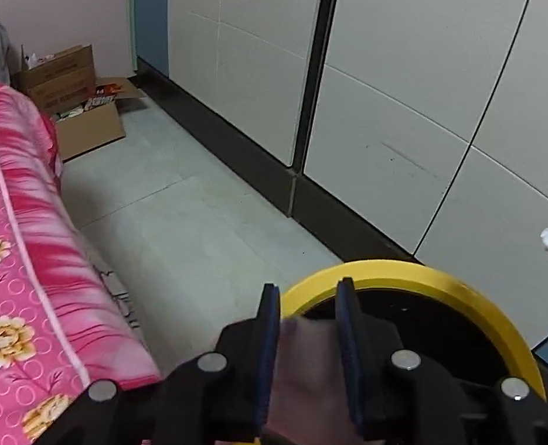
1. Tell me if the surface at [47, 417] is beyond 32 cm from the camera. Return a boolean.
false
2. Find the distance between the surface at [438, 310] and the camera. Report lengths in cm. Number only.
32.4
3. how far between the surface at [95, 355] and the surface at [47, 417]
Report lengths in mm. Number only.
66
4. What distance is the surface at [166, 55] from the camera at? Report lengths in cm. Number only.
127.4
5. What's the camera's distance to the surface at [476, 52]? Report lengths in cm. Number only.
46.7
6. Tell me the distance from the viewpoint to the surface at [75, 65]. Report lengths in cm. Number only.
111.1
